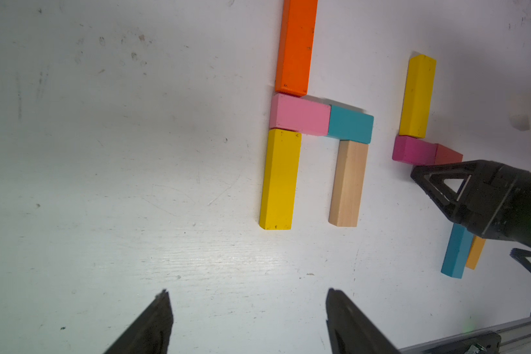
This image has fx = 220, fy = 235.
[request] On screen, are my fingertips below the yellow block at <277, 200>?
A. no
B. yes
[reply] B
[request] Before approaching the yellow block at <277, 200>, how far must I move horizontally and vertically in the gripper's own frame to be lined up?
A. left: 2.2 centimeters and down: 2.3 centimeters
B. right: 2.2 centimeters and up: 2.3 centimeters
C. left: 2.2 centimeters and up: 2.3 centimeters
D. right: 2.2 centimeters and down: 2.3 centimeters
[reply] D
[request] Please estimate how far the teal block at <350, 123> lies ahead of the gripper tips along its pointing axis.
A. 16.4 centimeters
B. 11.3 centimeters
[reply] A
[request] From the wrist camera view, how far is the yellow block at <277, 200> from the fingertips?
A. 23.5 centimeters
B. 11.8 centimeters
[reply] B
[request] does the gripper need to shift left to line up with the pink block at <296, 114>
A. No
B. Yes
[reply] A
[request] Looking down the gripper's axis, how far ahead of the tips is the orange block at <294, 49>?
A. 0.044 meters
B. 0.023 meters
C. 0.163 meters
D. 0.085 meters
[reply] C
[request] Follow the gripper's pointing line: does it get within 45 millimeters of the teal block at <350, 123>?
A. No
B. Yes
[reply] A
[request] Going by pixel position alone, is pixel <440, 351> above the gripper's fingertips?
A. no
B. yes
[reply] A
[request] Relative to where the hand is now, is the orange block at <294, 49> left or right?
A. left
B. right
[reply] B
